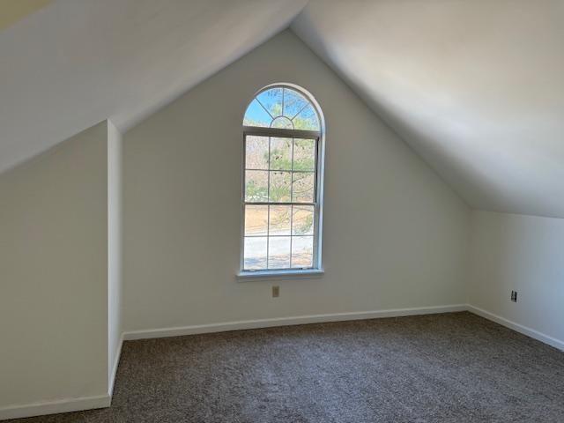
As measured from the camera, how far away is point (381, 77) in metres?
3.25

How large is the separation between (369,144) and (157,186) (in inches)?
79.1

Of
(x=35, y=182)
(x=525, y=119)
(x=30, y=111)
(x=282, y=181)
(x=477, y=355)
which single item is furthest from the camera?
(x=282, y=181)

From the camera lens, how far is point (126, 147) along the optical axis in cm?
326

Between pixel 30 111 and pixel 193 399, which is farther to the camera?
pixel 193 399

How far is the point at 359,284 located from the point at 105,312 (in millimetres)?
2439

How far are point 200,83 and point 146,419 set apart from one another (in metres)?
2.50

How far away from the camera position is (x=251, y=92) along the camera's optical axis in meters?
3.57

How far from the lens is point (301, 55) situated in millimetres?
3686

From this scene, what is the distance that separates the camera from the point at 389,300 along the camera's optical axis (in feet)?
13.5

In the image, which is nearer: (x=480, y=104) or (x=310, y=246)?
(x=480, y=104)

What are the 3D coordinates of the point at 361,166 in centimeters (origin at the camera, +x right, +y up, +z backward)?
(77, 44, -392)

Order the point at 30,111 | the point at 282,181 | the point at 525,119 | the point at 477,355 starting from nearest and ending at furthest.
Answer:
1. the point at 30,111
2. the point at 525,119
3. the point at 477,355
4. the point at 282,181

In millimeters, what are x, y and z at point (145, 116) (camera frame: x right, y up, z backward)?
(-1055, 734, -3150)

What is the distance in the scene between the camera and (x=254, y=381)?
2.75m

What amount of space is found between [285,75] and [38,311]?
265 centimetres

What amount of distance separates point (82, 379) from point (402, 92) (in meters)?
2.98

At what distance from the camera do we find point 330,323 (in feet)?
12.7

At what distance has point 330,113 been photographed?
12.5 feet

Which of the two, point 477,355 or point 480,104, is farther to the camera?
point 477,355

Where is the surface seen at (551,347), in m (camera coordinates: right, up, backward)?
(2.27, -1.15, -3.43)

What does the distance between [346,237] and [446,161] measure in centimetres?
117

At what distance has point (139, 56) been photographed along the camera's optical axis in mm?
1484
